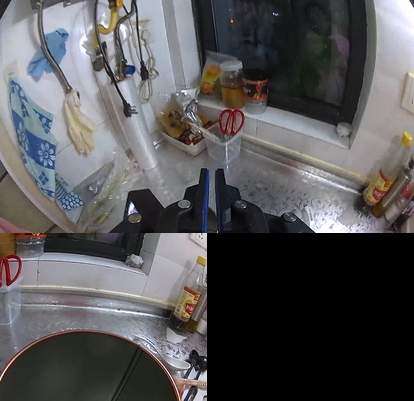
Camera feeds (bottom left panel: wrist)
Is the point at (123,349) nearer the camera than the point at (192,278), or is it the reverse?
The point at (123,349).
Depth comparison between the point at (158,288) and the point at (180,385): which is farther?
The point at (158,288).
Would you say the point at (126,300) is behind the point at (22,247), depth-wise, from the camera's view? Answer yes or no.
Yes.
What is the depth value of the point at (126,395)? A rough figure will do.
Roughly 98 millimetres.
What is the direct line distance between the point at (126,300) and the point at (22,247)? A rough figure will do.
Roughly 317 millimetres.
